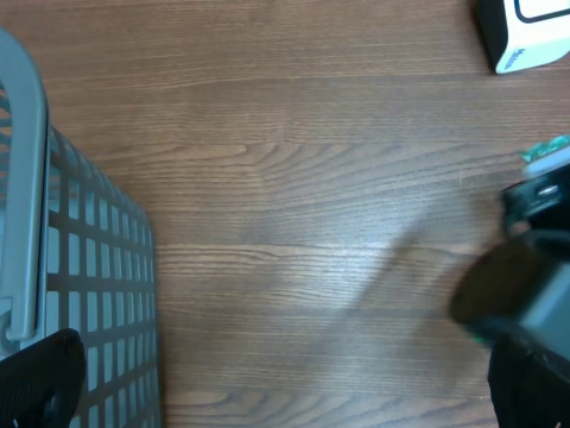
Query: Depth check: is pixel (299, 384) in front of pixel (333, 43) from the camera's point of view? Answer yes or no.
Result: Yes.
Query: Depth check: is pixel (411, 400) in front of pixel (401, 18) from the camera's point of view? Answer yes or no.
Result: Yes.
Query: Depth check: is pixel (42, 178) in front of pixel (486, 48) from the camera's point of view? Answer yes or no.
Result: Yes.
